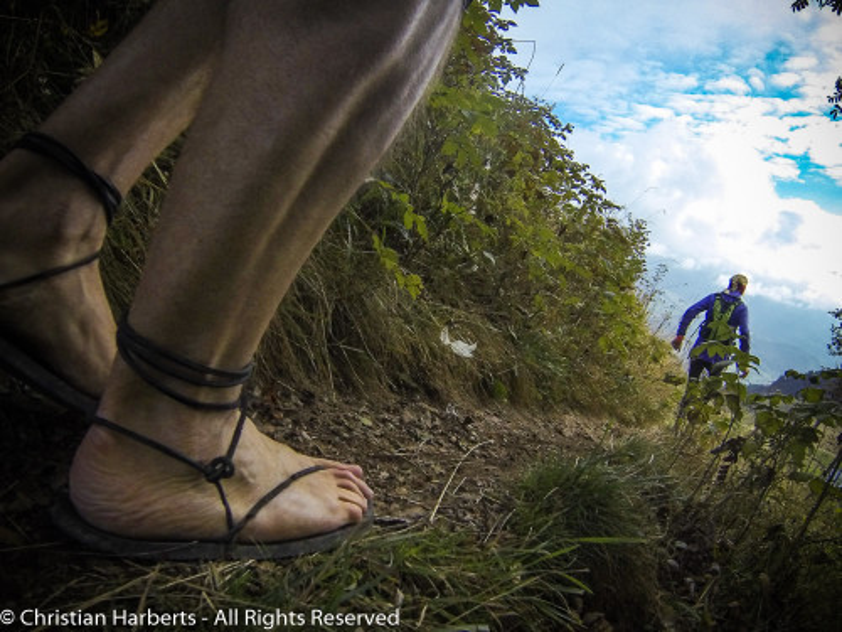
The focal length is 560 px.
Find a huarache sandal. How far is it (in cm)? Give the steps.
Pixel: (207, 471)
Edges: (120, 326), (268, 558)
Size in the image = √((268 − 120)² + (558 − 326)²) = 275 px
Physical size ≈ 22.7 cm
Distance = focal length × physical size ÷ size in the image = 560 × 22.7 ÷ 275 = 46.2 cm
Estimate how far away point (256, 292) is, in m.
0.442
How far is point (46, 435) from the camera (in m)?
0.556
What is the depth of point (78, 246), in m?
0.531
